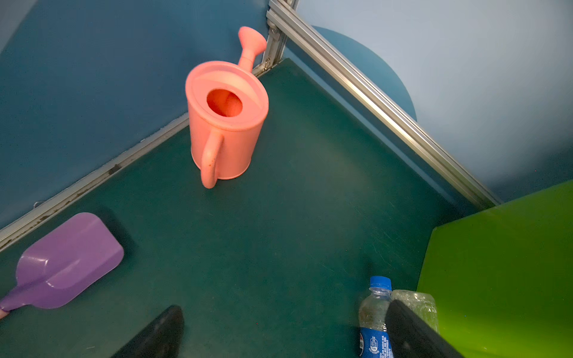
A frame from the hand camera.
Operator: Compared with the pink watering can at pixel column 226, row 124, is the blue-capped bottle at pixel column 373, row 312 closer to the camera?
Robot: no
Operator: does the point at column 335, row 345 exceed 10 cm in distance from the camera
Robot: yes
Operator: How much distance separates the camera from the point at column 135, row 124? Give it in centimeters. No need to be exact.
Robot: 30 cm
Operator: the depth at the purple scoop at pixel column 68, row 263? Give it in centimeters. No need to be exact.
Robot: 21 cm
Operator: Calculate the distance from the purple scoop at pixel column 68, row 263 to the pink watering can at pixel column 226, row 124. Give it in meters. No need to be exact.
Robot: 0.21 m
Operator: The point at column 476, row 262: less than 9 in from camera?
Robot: no
